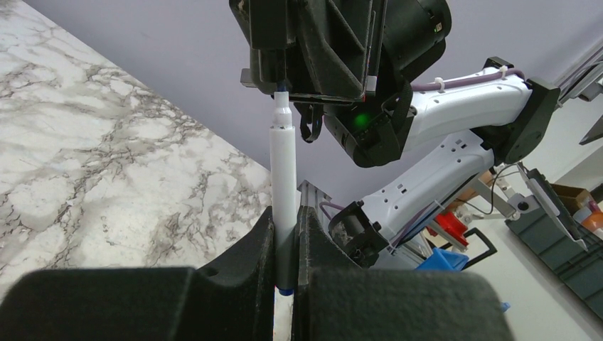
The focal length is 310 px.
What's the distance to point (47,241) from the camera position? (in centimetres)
29.6 cm
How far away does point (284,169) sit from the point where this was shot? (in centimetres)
10.8 cm
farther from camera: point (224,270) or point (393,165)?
Point (393,165)
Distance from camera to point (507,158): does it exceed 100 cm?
No
